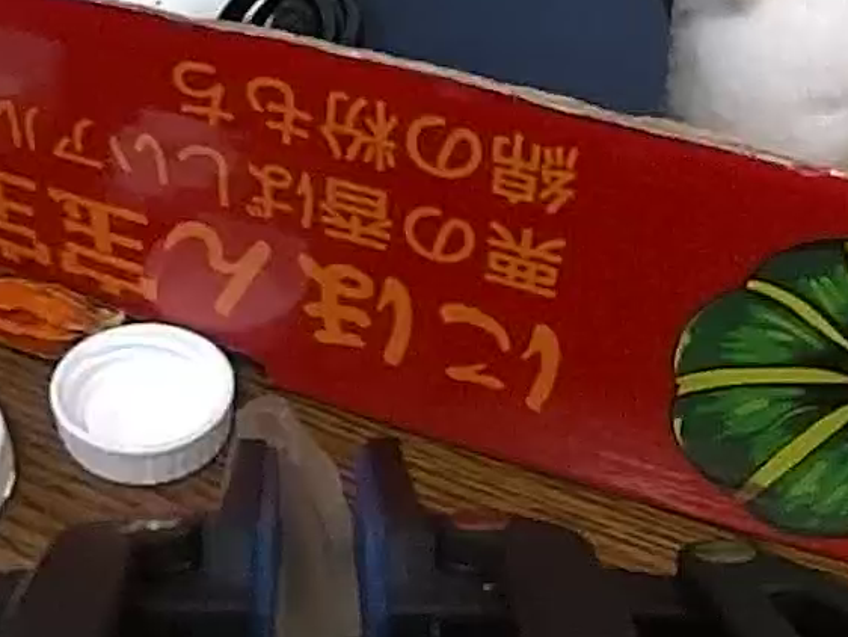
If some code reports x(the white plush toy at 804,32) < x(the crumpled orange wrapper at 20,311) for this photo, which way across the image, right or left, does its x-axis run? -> left
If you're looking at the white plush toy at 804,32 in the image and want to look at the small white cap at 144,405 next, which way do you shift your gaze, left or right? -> left
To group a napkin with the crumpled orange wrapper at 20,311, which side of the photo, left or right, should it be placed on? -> left
